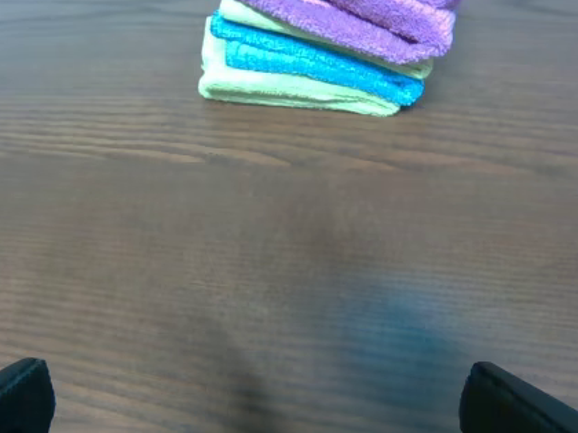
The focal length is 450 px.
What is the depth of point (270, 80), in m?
0.332
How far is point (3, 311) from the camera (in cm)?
25.5
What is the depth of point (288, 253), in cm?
26.4
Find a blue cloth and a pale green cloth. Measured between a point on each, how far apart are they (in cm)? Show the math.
Blue cloth: pixel (263, 51), depth ≈ 32.1 cm
Pale green cloth: pixel (238, 13), depth ≈ 30.4 cm
Offset in the image plane ≈ 2.6 cm
Depth offset = 32.1 - 30.4 = 1.7 cm
Straight-line distance = √(offset in the image plane² + depth offset²) = √(2.6² + 1.7²) = 3.1 cm
